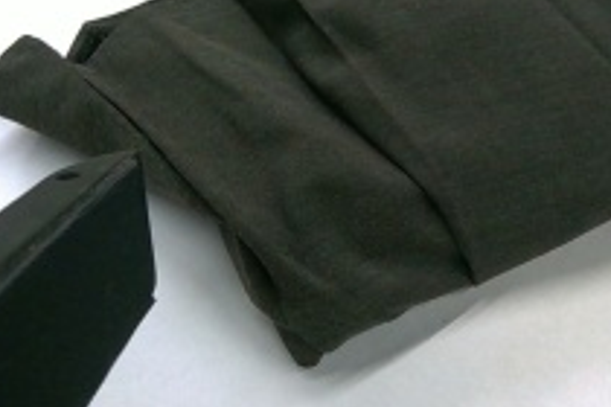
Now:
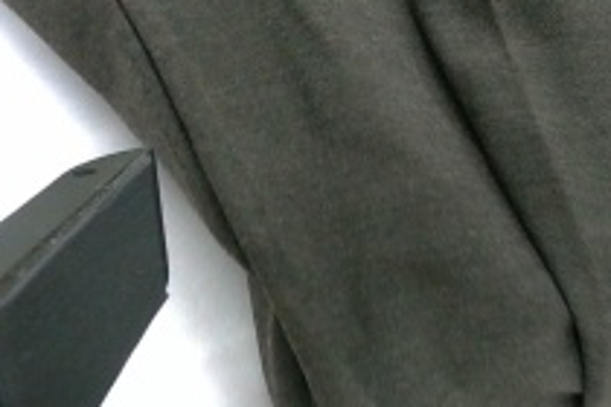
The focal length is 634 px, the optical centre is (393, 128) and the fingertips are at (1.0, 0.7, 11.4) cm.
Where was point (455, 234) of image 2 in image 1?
[335, 163]
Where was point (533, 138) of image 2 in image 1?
[374, 102]
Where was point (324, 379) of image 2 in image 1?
[275, 262]
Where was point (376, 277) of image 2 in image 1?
[294, 200]
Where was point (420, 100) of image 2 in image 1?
[302, 106]
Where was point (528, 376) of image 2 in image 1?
[408, 235]
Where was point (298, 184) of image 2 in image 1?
[240, 174]
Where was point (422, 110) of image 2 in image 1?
[304, 110]
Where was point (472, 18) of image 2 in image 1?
[325, 55]
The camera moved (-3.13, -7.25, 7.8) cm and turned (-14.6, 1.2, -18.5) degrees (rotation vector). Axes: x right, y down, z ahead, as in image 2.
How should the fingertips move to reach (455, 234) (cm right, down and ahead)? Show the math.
Match in image 1: (335, 163)
Lens distortion: small
With the camera's turn undone = (335, 163) rotated by (14.6, -1.2, 18.5) degrees = (338, -21)
Parallax in y = -21 - 234 = -255 px
Pixels from centre = -21 - 128 = -149 px
Depth = (focal length × move down - pixels from centre × move ahead) / parallax = (634 × (-7.25) - (-149) × 7.8) / (-255) = (-4596.5 - (-1162.2)) / (-255) = -3434.3 / (-255) = 13.5 cm
Right of the camera = (x - centre x) × depth / focal length = (455 - 393) × 13.5 / 634 = 1.3 cm
Down from the camera = (y - centre y) × depth / focal length = (234 - 128) × 13.5 / 634 = 2.3 cm
Offset = (right, down, depth) - fingertips = (1.3, 2.3, 13.5) - (1.0, 0.7, 11.4) = (0.3, 1.6, 2.1) cm
Would the fingertips close on that exact spot? no
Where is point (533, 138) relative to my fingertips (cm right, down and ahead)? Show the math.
Match in image 1: (374, 102)
Lens distortion: small
With the camera's turn undone = (374, 102) rotated by (14.6, -1.2, 18.5) degrees = (396, -70)
Parallax in y = -70 - 138 = -208 px
Pixels from centre = -70 - 128 = -198 px
Depth = (focal length × move down - pixels from centre × move ahead) / parallax = (634 × (-7.25) - (-198) × 7.8) / (-208) = (-4596.5 - (-1544.4)) / (-208) = -3052.1 / (-208) = 14.7 cm
Right of the camera = (x - centre x) × depth / focal length = (533 - 393) × 14.7 / 634 = 3.2 cm
Down from the camera = (y - centre y) × depth / focal length = (138 - 128) × 14.7 / 634 = 0.2 cm
Offset = (right, down, depth) - fingertips = (3.2, 0.2, 14.7) - (1.0, 0.7, 11.4) = (2.2, -0.5, 3.3) cm
Would the fingertips close on that exact spot? no
